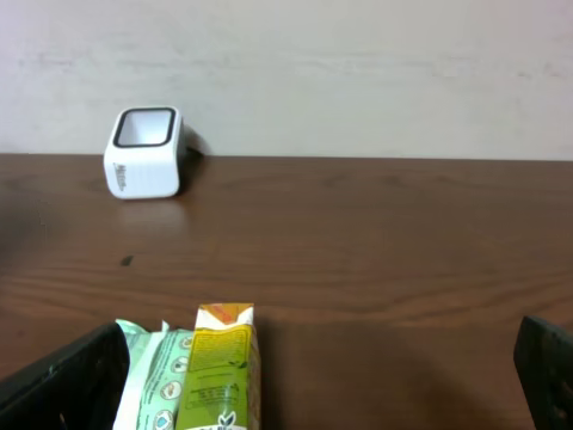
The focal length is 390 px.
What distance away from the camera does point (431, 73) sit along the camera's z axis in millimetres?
532

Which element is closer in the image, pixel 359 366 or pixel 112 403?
pixel 112 403

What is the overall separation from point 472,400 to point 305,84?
0.45 metres

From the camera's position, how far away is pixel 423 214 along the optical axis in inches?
17.86

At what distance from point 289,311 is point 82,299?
18.4 cm

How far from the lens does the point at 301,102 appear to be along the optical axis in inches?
22.53

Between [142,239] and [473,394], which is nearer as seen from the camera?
[473,394]

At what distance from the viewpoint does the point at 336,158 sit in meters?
0.60

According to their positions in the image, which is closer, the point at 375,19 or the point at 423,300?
the point at 423,300

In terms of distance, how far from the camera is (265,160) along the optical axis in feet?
1.98

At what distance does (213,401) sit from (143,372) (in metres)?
0.07

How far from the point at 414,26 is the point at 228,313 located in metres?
0.45

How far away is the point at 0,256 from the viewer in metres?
0.41

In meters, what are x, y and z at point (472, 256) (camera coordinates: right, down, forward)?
(0.188, 0.042, 0.380)

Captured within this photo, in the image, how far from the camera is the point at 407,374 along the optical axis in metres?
0.27

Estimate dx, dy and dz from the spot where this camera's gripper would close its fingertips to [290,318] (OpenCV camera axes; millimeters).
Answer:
(-3, 51, 228)

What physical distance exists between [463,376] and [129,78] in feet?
1.86

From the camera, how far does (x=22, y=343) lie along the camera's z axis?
314 millimetres

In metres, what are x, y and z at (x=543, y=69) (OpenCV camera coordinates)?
(0.361, -0.204, 0.514)

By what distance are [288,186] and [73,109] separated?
1.190ft

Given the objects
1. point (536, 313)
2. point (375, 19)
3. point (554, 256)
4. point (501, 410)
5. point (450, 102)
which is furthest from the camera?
point (450, 102)

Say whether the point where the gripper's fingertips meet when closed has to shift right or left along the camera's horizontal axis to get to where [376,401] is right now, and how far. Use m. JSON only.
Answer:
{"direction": "right", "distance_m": 0.054}

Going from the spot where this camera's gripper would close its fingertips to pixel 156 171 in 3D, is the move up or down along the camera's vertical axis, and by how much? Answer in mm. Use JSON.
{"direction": "up", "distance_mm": 88}

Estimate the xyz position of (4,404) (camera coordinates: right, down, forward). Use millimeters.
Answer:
(-45, 30, 65)

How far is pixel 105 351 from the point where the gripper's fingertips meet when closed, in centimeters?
4.7

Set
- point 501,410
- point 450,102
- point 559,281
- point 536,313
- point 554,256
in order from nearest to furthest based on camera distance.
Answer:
1. point 501,410
2. point 536,313
3. point 559,281
4. point 554,256
5. point 450,102

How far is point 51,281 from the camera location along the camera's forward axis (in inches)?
14.85
